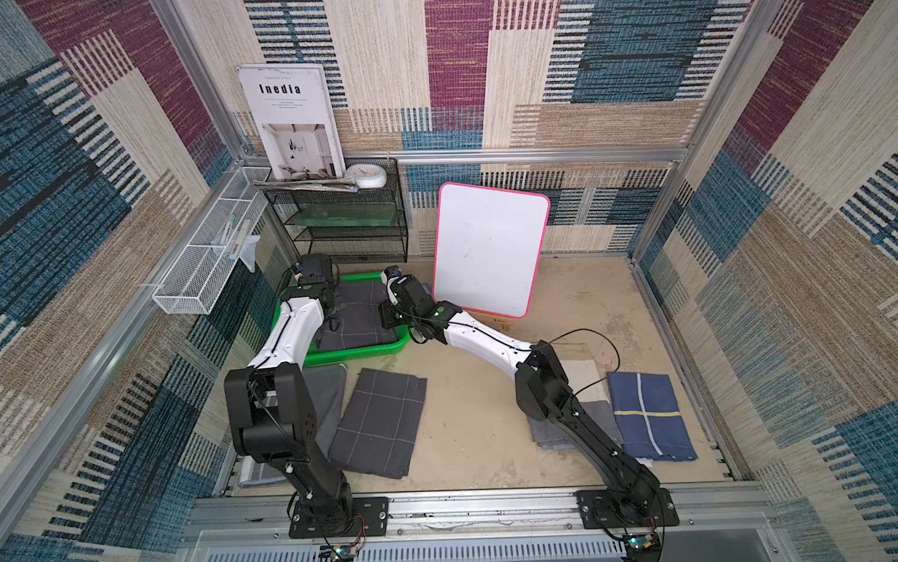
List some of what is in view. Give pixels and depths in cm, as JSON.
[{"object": "pink framed whiteboard", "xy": [504, 248], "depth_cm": 95.4}, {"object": "black wire shelf rack", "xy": [366, 224], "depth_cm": 95.3}]
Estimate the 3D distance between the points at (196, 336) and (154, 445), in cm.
22.4
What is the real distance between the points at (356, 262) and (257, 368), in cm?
78.2
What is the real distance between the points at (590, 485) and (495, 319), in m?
0.453
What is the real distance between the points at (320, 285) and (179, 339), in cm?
34.4
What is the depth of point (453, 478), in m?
0.801
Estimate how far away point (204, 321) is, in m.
0.810
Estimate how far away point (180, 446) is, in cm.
73.6
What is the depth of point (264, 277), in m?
1.070
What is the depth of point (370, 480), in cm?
79.7
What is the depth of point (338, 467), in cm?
80.8
